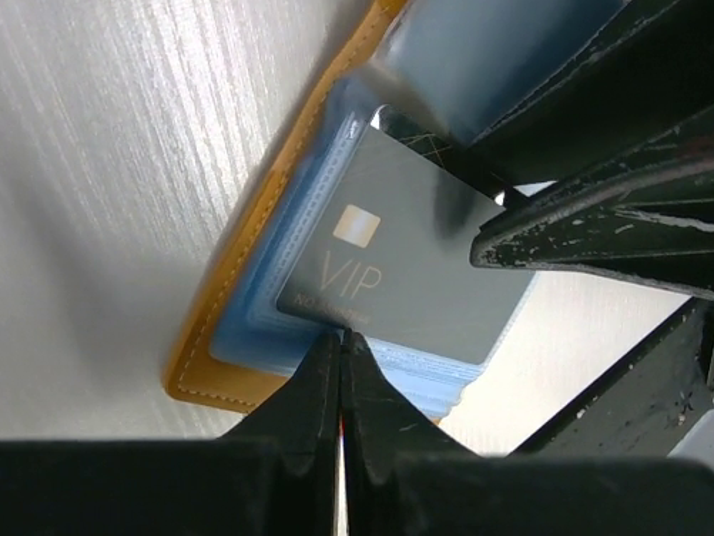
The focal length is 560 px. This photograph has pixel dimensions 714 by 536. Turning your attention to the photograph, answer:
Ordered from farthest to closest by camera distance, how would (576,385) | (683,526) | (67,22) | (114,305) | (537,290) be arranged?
(576,385)
(537,290)
(114,305)
(67,22)
(683,526)

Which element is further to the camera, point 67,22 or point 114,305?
point 114,305

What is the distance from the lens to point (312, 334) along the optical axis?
14.3cm

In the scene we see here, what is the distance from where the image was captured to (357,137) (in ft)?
0.419

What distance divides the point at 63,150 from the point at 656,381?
337 mm

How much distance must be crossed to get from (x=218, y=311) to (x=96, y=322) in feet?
0.089

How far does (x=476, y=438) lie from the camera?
230 mm

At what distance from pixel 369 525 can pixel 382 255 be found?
0.097m

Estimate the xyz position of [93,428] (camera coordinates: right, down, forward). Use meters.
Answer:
(-0.059, 0.036, 0.122)

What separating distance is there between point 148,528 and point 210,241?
9.9cm

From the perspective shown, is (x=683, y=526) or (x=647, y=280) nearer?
(x=683, y=526)

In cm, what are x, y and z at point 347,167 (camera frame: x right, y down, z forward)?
(-0.2, -2.3, 12.9)

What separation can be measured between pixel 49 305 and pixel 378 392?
0.220ft

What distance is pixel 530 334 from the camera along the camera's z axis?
0.747 ft

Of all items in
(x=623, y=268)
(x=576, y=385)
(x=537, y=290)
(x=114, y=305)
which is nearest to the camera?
(x=114, y=305)

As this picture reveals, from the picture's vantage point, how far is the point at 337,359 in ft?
0.398

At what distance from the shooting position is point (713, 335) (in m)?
0.348

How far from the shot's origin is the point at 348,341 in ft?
0.445

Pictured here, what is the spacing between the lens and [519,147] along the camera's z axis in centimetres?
14.6

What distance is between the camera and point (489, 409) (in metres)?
0.228

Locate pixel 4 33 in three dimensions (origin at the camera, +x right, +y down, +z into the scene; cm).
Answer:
(-5.8, -3.9, 9.0)

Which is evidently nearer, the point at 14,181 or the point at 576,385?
the point at 14,181

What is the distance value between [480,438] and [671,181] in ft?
0.478
